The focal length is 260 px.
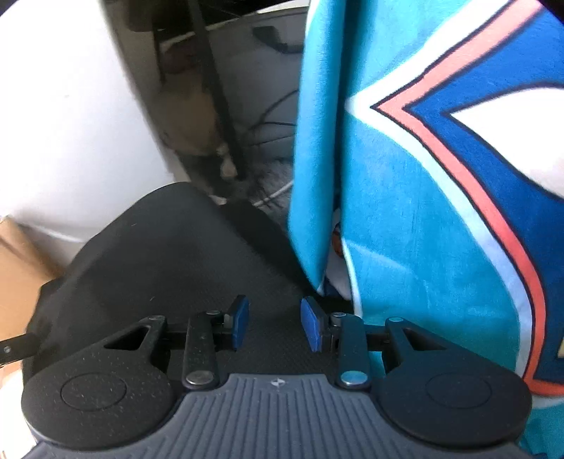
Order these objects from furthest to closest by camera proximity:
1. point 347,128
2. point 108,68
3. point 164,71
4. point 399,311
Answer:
point 164,71, point 108,68, point 399,311, point 347,128

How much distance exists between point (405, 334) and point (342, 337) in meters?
0.024

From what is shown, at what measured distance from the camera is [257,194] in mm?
423

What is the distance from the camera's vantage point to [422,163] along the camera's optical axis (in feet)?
0.282

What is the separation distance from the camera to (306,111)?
0.108 m

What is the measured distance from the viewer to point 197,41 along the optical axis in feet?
1.009

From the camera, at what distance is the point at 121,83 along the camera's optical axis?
0.652 feet

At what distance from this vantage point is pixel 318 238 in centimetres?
15.2

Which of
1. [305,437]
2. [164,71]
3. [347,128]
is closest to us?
[305,437]

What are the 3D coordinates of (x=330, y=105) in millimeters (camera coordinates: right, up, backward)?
(21, 57, -99)

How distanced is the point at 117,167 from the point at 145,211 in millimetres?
72

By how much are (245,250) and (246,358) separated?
0.089 meters

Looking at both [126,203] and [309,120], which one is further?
[126,203]

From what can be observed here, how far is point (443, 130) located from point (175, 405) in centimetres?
11.1

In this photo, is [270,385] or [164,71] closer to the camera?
[270,385]

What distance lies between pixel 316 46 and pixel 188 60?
22.34 inches

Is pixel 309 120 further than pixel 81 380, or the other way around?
pixel 309 120

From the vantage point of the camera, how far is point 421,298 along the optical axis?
0.114 meters

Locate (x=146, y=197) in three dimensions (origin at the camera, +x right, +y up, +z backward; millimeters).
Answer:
(-147, 47, -260)

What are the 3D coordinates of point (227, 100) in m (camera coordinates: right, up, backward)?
(-0.094, 0.246, -0.412)

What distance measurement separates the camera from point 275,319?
174 mm

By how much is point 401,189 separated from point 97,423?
0.125 m

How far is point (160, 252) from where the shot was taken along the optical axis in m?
0.209
